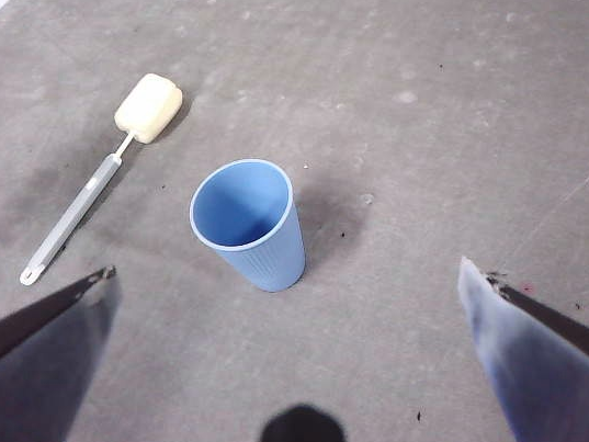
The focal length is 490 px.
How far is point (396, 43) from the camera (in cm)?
59.5
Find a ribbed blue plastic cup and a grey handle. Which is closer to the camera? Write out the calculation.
Ribbed blue plastic cup: pixel (244, 216), depth ≈ 43.6 cm
Grey handle: pixel (109, 165), depth ≈ 57.2 cm
Comparison: 43.6 < 57.2
Answer: ribbed blue plastic cup
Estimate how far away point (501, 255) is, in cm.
41.4
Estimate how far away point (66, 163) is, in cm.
60.6
